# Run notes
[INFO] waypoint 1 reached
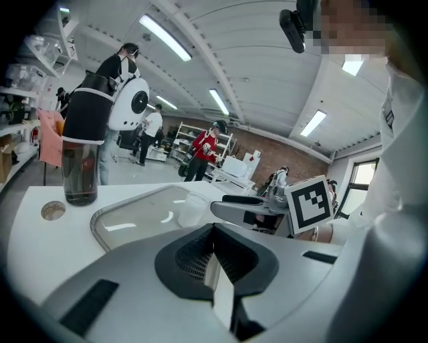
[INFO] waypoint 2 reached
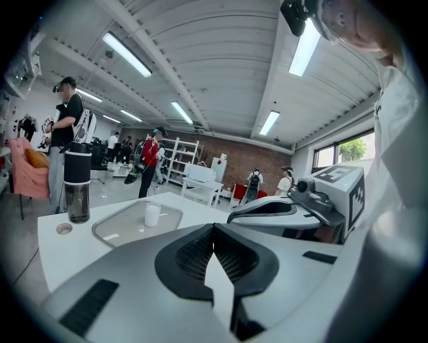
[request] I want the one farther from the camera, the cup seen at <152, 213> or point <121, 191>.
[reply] Point <121, 191>.
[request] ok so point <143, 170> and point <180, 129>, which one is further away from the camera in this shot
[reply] Point <180, 129>.
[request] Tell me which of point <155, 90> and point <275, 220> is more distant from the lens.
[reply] Point <155, 90>.
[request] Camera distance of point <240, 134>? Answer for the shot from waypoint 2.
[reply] Approx. 4.24m.
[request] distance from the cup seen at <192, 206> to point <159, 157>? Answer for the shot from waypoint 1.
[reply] Approx. 3.94m.
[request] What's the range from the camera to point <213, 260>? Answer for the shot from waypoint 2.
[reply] Approx. 0.27m.
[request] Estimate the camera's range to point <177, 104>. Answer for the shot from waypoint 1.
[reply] Approx. 4.45m.
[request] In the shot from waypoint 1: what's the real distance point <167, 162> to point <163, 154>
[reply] Approx. 0.41m.
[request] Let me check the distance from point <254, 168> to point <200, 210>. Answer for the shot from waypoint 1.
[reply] Approx. 3.54m.
